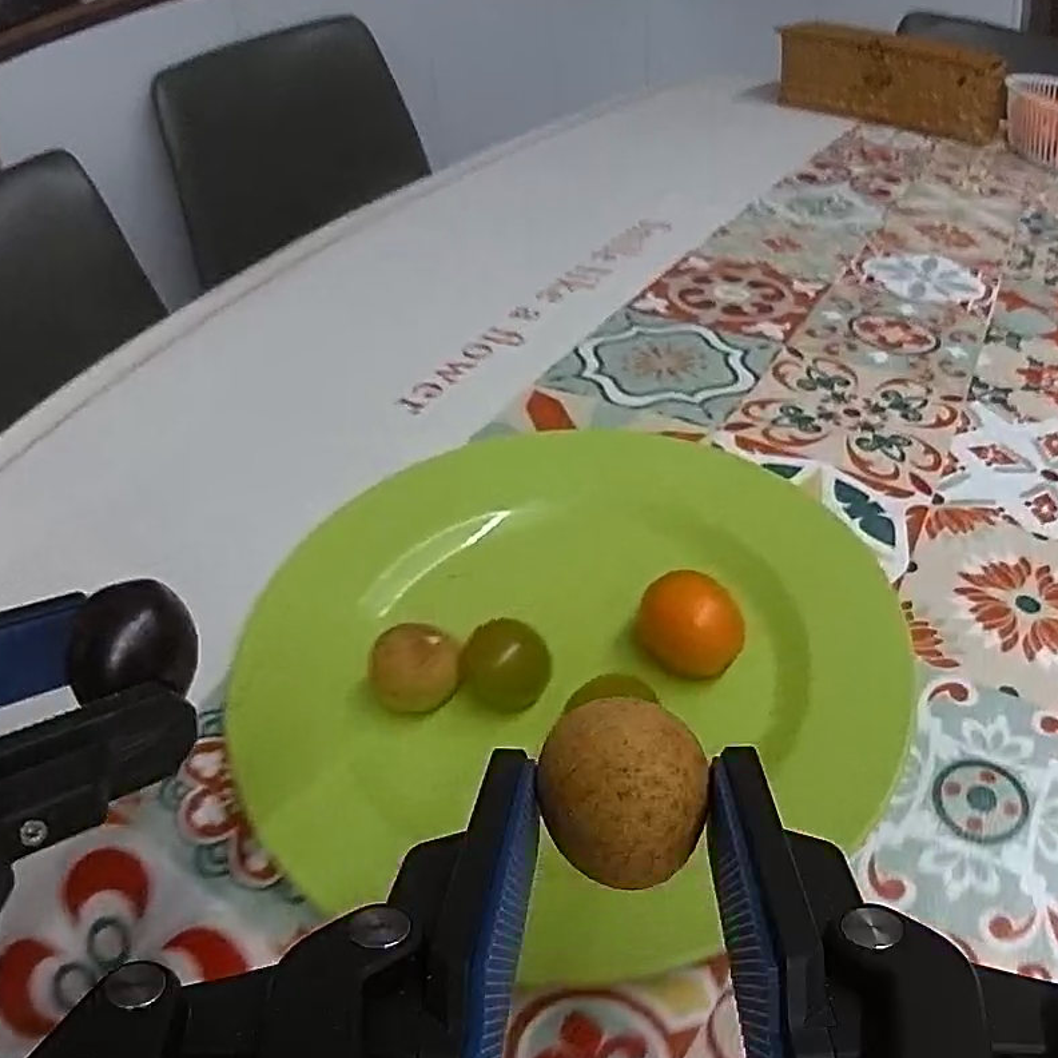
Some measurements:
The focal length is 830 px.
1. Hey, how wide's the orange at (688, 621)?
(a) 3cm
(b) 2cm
(a) 3cm
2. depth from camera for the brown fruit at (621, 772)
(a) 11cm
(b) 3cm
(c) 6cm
(a) 11cm
